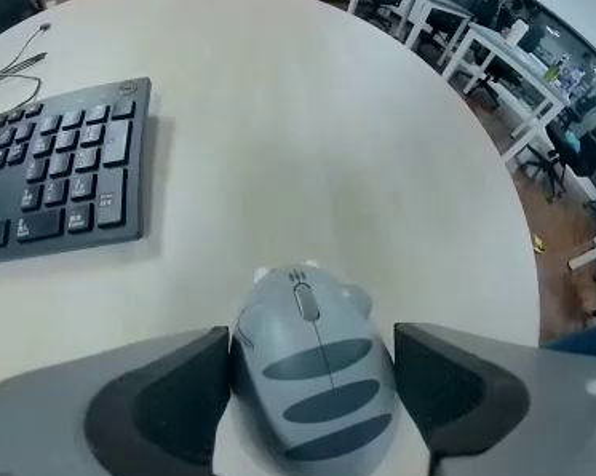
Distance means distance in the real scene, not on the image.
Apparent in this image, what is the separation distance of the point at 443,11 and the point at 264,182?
353.6 centimetres

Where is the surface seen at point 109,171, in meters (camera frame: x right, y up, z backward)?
(-0.108, 0.035, -0.116)

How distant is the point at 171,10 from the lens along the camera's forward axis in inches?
10.46

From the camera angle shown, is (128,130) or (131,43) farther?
(131,43)

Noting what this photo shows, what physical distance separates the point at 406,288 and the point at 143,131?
0.197 m

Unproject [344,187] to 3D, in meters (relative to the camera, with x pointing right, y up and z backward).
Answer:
(0.033, 0.036, -0.170)

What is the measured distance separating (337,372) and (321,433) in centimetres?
2.4

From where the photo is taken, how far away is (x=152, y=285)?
118mm

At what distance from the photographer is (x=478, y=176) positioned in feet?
0.706

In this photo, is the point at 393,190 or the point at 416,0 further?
the point at 416,0

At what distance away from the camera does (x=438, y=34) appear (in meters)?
2.272

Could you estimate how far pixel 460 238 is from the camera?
17.5 cm

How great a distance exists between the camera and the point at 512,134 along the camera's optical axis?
1.852 metres

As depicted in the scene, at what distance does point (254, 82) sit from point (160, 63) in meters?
0.107

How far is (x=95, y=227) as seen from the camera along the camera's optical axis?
10.8 centimetres

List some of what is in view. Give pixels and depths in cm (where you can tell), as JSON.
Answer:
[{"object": "keyboard", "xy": [2, 178]}, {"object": "mouse", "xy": [315, 382], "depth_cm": 7.3}]

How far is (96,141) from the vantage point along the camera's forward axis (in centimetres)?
11.8

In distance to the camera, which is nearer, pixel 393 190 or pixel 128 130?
pixel 128 130
